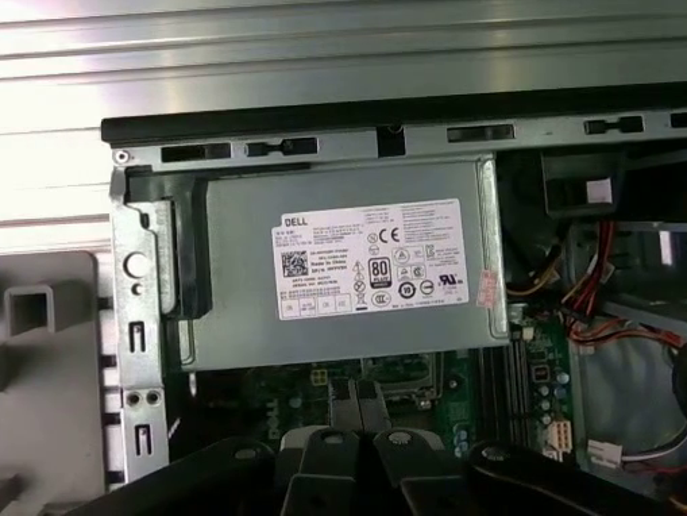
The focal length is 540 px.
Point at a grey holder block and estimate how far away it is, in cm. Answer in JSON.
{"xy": [56, 307], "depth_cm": 32.7}
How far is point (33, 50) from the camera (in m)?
0.376
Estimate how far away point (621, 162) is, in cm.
22.3
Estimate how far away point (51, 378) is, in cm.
36.1
